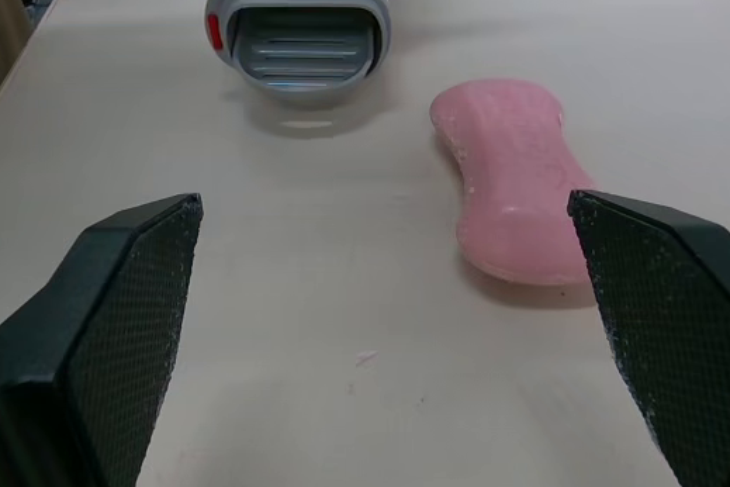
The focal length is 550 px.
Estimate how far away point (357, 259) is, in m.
0.163
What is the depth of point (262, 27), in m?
0.222
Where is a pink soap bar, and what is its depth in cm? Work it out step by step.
Position in the image: (497, 124)
Opposite edges: (464, 196), (582, 170)
Size in pixels = sqrt((582 - 464)**2 + (196 - 170)**2) = 121 px
True size ~ 3.6 cm
Distance = focal length * true size / size in pixels = 550 * 3.6 / 121 = 16.4 cm
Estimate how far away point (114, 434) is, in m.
0.064
